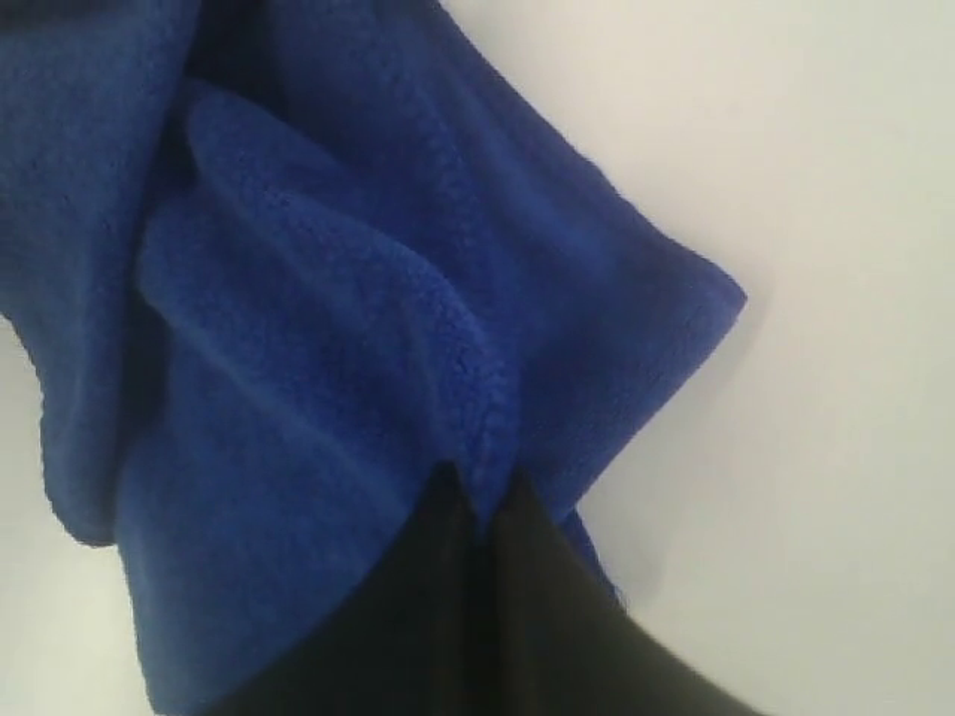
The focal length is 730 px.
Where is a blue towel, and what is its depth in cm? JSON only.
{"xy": [309, 267], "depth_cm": 17.2}
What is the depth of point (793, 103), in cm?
19.4
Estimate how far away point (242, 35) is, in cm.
19.5
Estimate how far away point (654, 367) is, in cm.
18.3
